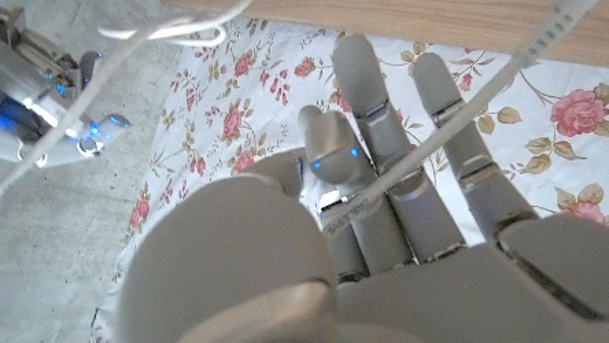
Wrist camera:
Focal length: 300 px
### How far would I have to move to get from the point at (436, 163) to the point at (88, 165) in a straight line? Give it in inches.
about 33 inches

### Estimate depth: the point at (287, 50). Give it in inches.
about 24 inches

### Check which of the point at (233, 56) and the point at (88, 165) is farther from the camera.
the point at (88, 165)

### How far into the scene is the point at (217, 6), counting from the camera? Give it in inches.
about 27 inches

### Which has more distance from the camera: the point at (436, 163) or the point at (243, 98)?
the point at (243, 98)

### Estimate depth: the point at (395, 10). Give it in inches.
about 15 inches

